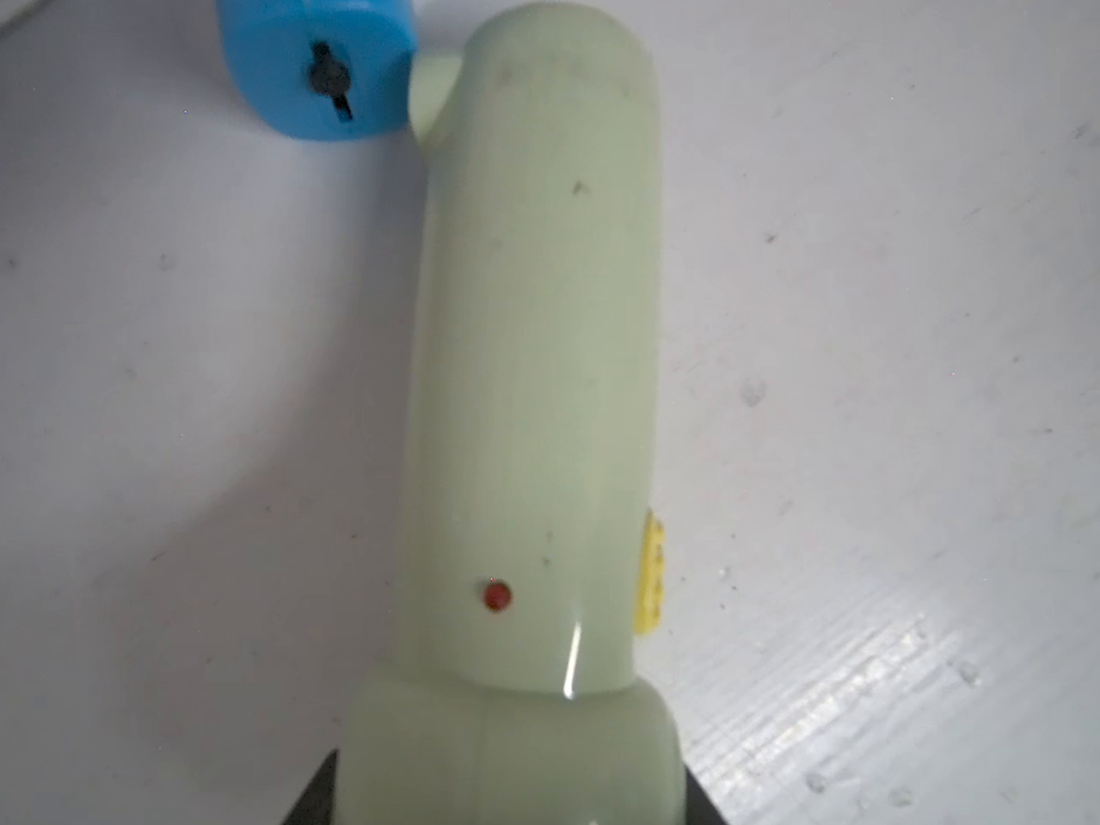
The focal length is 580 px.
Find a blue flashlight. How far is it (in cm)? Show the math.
Position in the image: (311, 38)
Endpoints: (221, 40), (416, 40)
Size in pixels = 416 - 221 = 195 px
Real size: about 2.8 cm
Distance from the camera = focal length * real size / size in pixels = 580 * 2.8 / 195 = 8.3 cm
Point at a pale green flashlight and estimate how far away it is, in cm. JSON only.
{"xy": [532, 341], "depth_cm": 7.7}
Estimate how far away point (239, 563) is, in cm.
10.9
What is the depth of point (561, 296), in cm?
7.9
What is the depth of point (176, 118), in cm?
11.0
